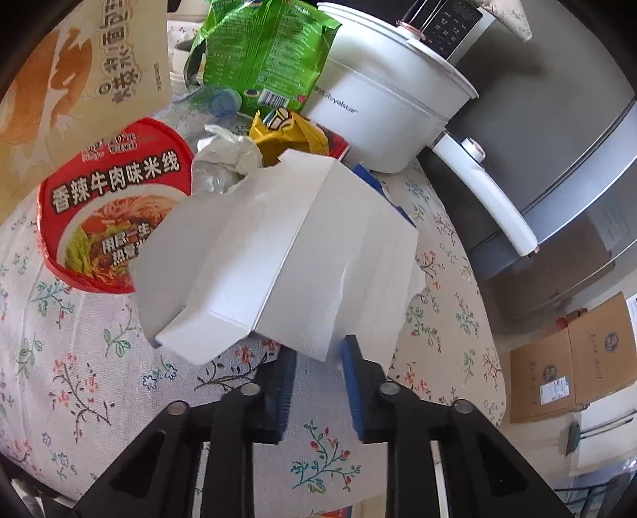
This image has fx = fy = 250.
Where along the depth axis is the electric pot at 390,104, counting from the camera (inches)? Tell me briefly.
Roughly 7.5 inches from the viewpoint.
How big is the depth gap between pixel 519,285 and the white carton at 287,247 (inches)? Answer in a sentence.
That's about 12.7 inches.
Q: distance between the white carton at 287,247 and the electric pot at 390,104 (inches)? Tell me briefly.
Somewhere around 7.8 inches.
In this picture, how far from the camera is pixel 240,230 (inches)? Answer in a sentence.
Its depth is about 4.5 inches.
